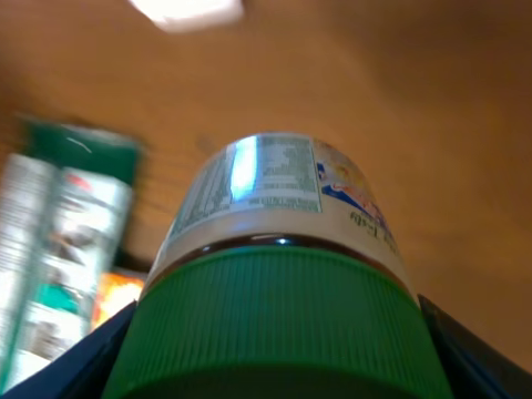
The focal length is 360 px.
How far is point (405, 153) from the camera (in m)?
0.325
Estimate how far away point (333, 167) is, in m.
0.094
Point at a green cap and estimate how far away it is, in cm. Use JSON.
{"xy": [272, 321], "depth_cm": 5.5}
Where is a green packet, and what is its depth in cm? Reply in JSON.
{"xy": [63, 201], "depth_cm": 36.1}
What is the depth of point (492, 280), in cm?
31.6
